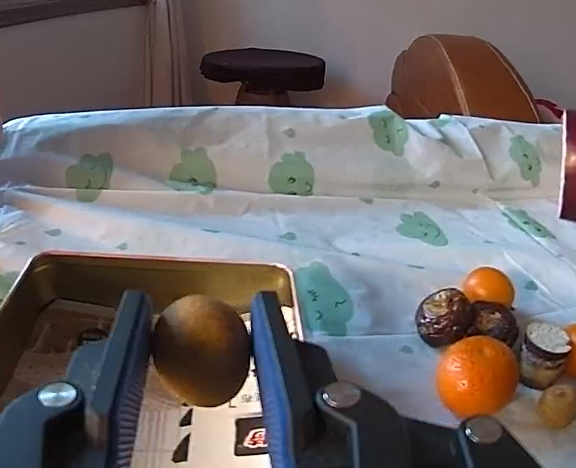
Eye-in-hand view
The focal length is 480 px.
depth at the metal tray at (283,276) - 26 centimetres
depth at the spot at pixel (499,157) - 50 centimetres
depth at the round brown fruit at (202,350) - 11 centimetres
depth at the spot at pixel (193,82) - 241 centimetres
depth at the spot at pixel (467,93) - 131 centimetres
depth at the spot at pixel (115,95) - 199 centimetres
